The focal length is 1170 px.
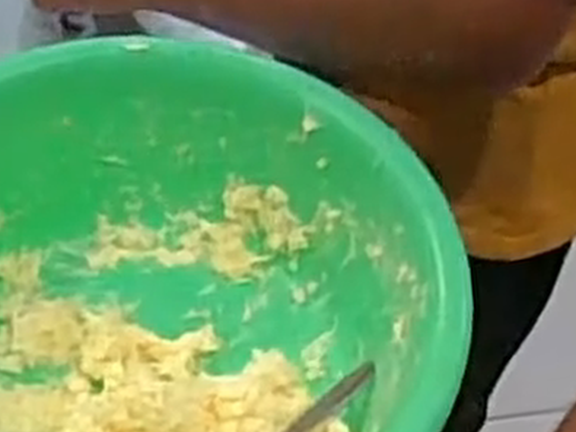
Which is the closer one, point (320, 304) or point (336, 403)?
point (336, 403)

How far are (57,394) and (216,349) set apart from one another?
0.09 metres

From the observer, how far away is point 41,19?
800 mm

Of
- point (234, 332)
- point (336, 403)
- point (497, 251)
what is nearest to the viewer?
point (336, 403)

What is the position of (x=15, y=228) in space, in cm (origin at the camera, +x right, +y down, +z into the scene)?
(-15.4, 0.7, 66.1)

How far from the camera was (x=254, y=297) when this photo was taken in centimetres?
67.1

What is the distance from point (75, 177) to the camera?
666mm

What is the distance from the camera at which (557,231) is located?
0.83m

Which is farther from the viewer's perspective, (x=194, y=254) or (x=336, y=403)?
(x=194, y=254)

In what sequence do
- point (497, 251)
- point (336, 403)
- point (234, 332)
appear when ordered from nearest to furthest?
1. point (336, 403)
2. point (234, 332)
3. point (497, 251)

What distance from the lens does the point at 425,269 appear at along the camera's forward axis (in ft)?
1.82

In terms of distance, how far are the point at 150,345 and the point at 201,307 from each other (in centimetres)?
4.3

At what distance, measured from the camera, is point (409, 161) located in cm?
58.0

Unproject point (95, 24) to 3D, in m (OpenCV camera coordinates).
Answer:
(-0.132, -0.131, 0.800)

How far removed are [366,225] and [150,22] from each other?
0.860ft

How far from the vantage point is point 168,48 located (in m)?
0.63

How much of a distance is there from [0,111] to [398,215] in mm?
219

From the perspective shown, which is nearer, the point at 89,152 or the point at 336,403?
the point at 336,403

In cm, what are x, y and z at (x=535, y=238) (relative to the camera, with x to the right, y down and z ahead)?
(17.7, 1.6, 83.1)

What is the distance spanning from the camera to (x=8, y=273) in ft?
2.16

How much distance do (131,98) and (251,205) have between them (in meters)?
0.09

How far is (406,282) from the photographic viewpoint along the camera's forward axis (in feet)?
1.87

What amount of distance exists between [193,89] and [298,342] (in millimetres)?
151
